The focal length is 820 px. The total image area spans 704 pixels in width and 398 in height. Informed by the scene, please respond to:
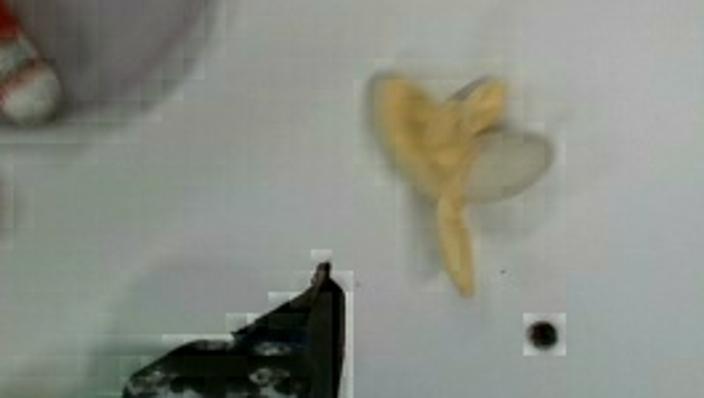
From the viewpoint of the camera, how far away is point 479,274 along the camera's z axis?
0.468m

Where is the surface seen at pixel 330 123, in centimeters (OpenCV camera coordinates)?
(-1.2, -4.4, 46.9)

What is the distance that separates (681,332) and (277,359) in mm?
400

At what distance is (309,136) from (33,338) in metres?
0.188

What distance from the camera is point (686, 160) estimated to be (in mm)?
472

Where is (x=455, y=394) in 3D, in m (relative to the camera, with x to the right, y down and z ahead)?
(0.058, 0.109, 0.464)

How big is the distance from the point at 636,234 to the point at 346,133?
177mm

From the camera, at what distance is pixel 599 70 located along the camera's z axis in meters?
0.475

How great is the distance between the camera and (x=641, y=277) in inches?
18.46

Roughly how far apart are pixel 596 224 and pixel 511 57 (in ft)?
0.358

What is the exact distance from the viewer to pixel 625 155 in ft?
1.550

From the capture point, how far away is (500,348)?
18.34 inches

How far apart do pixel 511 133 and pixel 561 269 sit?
0.083 m

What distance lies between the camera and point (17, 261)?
0.459 meters

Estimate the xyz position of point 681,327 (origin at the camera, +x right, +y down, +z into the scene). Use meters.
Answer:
(0.188, 0.073, 0.467)

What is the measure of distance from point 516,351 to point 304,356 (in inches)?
14.32

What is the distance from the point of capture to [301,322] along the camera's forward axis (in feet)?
0.444

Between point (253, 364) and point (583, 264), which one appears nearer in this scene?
point (253, 364)

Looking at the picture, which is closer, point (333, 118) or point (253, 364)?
point (253, 364)

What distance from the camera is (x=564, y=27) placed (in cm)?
47.6

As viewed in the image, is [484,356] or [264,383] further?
[484,356]
